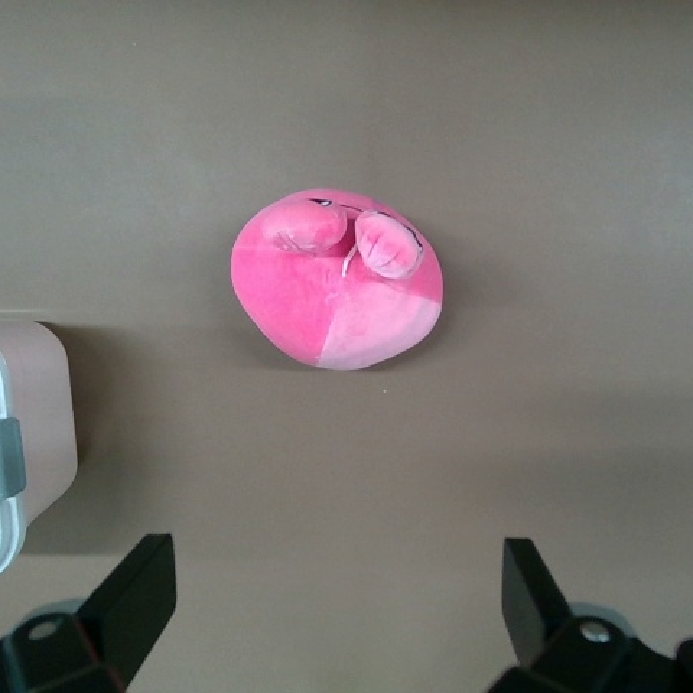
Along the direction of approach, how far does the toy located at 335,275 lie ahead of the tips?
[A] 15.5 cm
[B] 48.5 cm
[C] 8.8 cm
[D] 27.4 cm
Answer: [D]
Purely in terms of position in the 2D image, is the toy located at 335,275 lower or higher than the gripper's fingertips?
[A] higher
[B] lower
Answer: [A]
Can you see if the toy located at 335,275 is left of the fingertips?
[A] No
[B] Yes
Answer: [B]
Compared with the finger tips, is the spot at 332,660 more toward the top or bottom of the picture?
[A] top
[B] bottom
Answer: [B]
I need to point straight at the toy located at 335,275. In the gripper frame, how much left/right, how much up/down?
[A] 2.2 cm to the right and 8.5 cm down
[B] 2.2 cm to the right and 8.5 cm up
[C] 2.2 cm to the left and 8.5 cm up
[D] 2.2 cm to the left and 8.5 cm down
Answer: [C]
